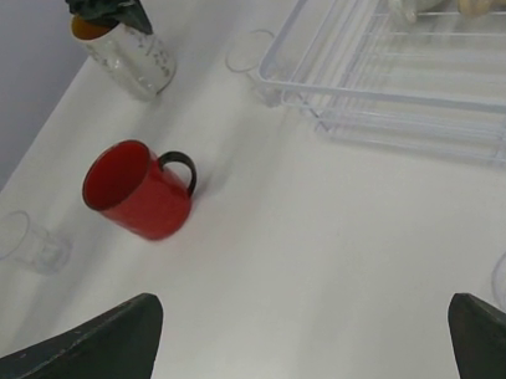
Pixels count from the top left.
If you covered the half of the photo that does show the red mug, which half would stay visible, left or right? Right
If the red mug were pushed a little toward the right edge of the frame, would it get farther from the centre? No
